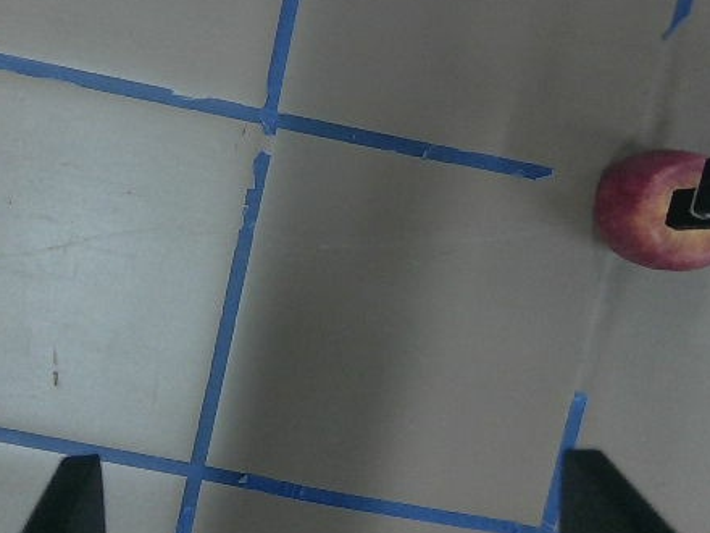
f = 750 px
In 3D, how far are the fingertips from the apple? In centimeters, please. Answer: 34.4cm.
